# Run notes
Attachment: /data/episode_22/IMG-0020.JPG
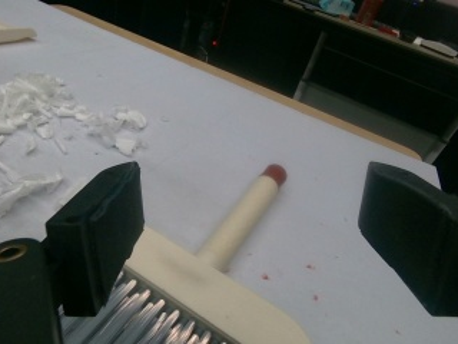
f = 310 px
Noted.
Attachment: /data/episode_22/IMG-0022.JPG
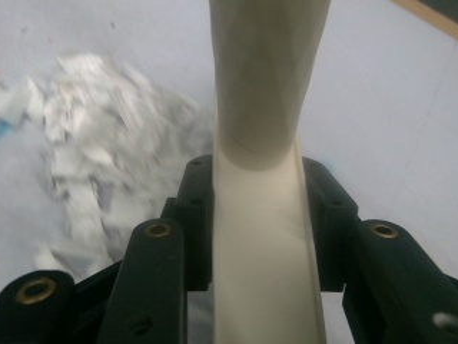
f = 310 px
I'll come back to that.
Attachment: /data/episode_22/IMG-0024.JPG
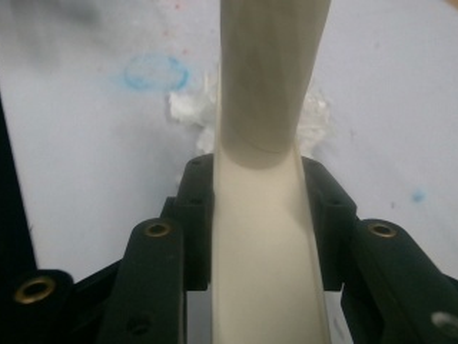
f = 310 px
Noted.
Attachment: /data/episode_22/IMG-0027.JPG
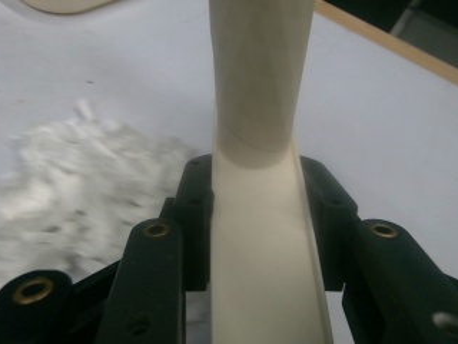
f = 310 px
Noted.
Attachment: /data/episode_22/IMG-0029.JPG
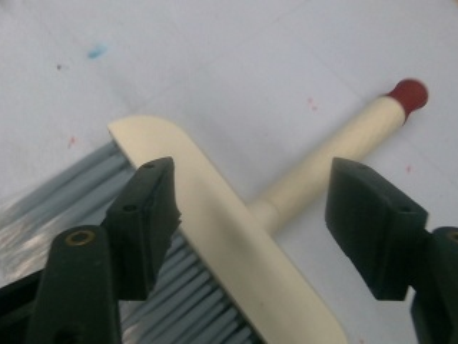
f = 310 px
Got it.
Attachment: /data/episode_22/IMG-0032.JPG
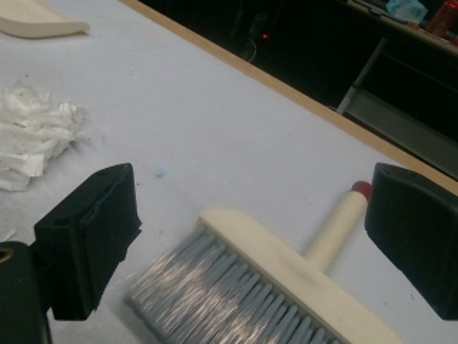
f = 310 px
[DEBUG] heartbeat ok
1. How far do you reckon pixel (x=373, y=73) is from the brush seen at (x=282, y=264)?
~1.6 metres
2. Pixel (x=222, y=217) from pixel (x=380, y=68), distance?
~1.6 metres
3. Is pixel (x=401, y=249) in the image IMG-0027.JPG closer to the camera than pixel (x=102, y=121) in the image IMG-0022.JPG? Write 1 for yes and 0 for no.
1
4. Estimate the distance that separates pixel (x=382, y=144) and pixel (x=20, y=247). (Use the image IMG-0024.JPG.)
~0.3 metres
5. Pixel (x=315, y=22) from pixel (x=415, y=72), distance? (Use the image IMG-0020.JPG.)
~0.7 metres
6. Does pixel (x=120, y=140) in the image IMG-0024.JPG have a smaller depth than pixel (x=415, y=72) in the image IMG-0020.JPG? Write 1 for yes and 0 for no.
1
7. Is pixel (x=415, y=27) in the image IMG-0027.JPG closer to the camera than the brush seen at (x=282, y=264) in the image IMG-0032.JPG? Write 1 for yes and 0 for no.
0
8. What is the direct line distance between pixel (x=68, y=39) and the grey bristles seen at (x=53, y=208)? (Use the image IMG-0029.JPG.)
~0.1 metres
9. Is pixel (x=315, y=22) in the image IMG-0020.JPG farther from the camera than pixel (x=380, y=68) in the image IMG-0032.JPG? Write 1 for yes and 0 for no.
0
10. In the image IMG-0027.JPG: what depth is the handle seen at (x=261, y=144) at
~0.1 metres
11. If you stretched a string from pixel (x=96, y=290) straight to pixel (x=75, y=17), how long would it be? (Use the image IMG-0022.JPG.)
~0.2 metres
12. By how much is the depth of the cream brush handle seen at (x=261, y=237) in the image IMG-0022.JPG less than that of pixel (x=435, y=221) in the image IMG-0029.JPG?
0.1 metres
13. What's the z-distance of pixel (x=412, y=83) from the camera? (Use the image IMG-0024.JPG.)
~0.3 metres
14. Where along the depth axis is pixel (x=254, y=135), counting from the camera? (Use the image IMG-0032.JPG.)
~0.4 metres
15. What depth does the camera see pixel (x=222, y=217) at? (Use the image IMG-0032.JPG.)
~0.2 metres
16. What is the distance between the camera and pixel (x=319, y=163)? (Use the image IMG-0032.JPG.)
~0.4 metres
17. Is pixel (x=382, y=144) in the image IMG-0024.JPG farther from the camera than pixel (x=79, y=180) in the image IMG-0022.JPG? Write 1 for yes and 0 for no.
1
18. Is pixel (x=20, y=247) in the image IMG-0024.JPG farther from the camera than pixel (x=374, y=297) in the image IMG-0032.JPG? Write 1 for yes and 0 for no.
0
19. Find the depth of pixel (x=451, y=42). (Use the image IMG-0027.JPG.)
~1.4 metres
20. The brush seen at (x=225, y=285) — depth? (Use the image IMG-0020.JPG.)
~0.2 metres
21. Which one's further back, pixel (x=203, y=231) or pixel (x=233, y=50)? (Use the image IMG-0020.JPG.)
pixel (x=233, y=50)
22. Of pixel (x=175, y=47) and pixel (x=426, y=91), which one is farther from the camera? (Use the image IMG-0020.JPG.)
pixel (x=175, y=47)
